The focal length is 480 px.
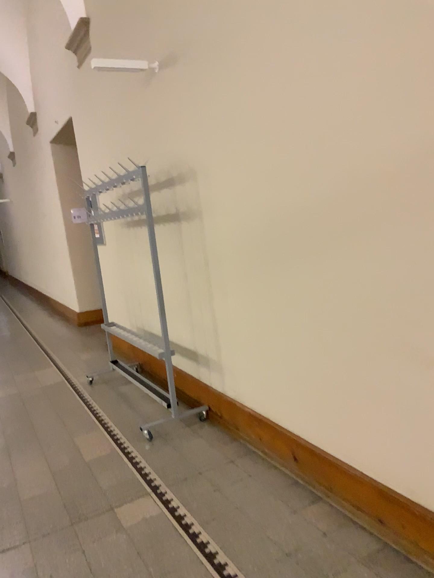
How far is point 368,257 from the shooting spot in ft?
5.98

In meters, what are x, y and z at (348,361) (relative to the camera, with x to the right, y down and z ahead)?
(0.56, 0.33, 2.03)

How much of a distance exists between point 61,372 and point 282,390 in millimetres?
2908

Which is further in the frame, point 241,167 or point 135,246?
point 135,246

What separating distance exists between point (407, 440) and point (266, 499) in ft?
2.71

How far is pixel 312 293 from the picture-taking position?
217 cm

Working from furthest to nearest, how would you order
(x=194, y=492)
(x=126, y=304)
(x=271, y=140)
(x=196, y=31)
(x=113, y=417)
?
(x=126, y=304) > (x=113, y=417) > (x=196, y=31) > (x=194, y=492) > (x=271, y=140)

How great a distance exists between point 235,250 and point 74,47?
3.15 metres

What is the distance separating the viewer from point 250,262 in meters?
2.59

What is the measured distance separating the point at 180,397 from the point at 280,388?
1.22 meters

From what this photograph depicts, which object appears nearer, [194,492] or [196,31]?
[194,492]

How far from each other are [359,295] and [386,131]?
63 cm

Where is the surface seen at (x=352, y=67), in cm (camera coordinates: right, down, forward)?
(49, -77, 173)

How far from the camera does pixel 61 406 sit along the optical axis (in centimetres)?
387

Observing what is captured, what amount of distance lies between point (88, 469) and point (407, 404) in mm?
1890

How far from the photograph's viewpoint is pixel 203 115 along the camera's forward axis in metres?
2.76

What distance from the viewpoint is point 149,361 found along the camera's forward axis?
4.39m

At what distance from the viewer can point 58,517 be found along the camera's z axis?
2.38 m

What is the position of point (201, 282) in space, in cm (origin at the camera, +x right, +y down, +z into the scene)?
(-10, 0, 321)

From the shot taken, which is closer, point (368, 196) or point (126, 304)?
point (368, 196)

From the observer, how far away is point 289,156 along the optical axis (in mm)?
2131

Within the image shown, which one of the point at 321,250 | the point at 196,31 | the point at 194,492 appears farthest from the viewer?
the point at 196,31

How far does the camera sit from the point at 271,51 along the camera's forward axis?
212cm
